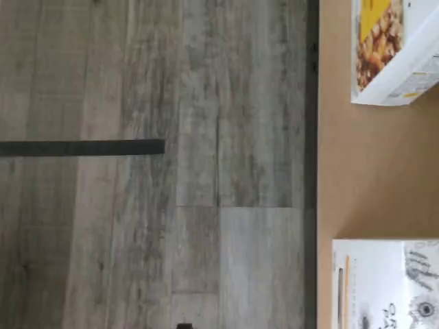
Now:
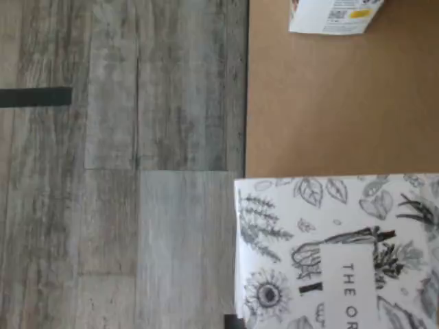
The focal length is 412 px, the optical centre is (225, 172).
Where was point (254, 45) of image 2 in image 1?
[322, 113]
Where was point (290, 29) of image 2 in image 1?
[352, 101]
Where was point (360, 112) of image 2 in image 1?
[408, 167]
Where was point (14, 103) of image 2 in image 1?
[117, 152]
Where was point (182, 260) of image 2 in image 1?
[257, 282]
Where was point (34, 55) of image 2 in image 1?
[133, 112]
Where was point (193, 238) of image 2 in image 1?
[265, 264]
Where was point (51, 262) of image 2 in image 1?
[149, 283]
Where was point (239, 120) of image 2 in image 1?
[301, 167]
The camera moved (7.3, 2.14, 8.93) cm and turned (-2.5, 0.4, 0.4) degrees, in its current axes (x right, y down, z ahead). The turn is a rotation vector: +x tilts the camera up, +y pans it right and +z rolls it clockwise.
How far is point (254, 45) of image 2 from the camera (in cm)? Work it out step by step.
Same point in image 1: (322, 113)
Lens distortion: small
With the camera's turn undone = (322, 113) rotated by (2.5, -0.4, -0.4) degrees = (319, 94)
Disparity in x = 319 - 254 = 65 px
Pixels from centre = 319 - 225 = 94 px
Depth = (focal length * move right - pixels from centre * move ahead) / disparity = (412 * 7.3 - 94 * 8.93) / 65 = (3007.6 - 839.42) / 65 = 2168.18 / 65 = 33.4 cm
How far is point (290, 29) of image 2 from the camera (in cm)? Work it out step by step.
Same point in image 1: (352, 101)
Lens distortion: small
With the camera's turn undone = (352, 101) rotated by (2.5, -0.4, -0.4) degrees = (349, 82)
Disparity in x = 349 - 290 = 59 px
Pixels from centre = 349 - 225 = 124 px
Depth = (focal length * move right - pixels from centre * move ahead) / disparity = (412 * 7.3 - 124 * 8.93) / 59 = (3007.6 - 1107.32) / 59 = 1900.28 / 59 = 32.2 cm
